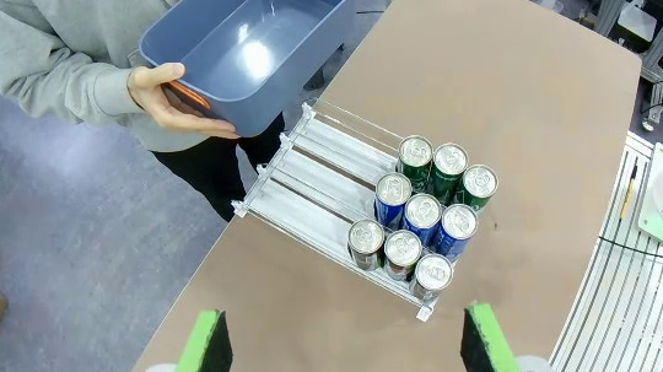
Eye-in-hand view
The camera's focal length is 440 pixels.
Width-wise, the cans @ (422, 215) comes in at 56 millimetres.
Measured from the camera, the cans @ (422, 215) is 602 millimetres away.
